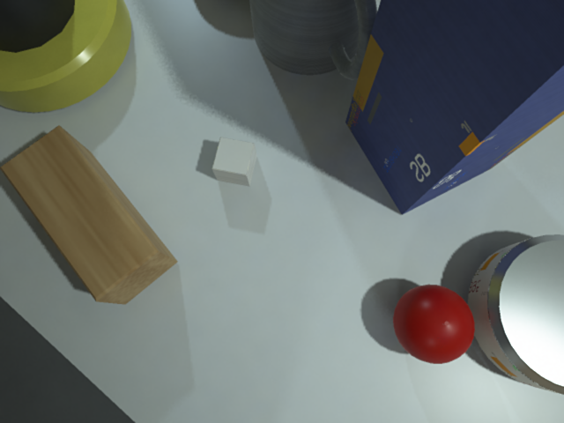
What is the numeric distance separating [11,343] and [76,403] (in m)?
0.048

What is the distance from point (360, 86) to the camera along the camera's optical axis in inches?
9.27

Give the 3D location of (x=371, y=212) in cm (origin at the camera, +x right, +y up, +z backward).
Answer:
(5.8, -0.1, -27.0)

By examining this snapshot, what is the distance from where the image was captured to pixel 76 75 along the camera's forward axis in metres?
0.268

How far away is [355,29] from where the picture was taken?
0.265 m

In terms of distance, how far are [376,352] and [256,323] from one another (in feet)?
0.244

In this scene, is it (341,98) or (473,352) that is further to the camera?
(341,98)

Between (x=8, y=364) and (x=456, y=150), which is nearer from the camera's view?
(x=456, y=150)

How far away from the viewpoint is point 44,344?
24.5cm

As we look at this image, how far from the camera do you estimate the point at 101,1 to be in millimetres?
273

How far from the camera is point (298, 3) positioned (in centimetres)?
23.1

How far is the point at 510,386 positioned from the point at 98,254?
0.247m

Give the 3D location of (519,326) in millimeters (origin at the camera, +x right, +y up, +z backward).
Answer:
(125, -60, -217)

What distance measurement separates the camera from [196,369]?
24.7 cm

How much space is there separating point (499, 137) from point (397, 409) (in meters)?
0.163

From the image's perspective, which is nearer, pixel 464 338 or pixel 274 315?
pixel 464 338

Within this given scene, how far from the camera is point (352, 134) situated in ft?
0.932
